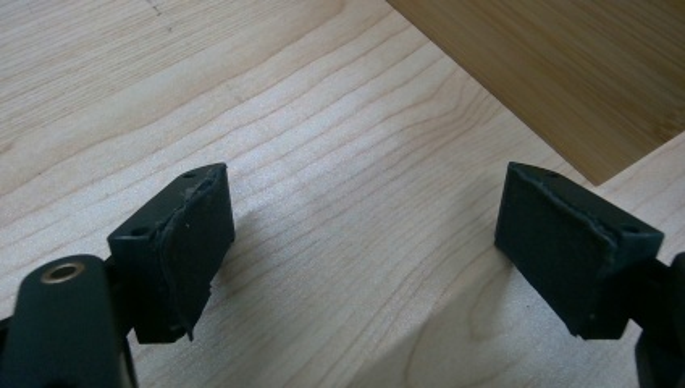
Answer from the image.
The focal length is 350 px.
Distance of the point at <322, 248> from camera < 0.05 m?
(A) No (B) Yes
A
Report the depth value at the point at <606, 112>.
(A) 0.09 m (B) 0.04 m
A
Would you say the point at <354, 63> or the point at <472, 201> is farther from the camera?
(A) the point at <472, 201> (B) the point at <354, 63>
B
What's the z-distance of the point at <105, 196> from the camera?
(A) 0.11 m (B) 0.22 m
A
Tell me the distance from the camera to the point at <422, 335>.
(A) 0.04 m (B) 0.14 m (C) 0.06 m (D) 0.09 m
D
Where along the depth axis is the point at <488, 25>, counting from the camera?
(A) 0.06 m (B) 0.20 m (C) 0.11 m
C
